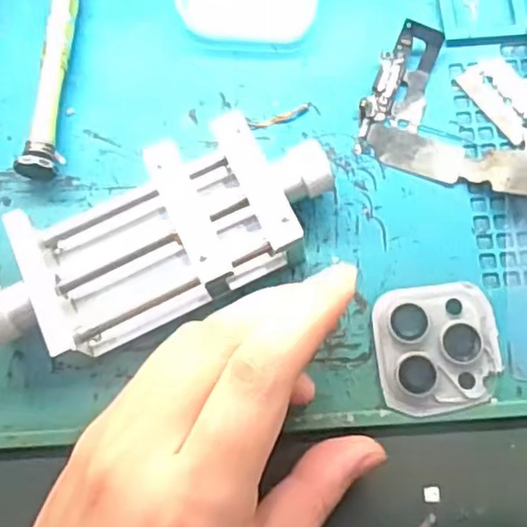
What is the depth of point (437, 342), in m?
0.244
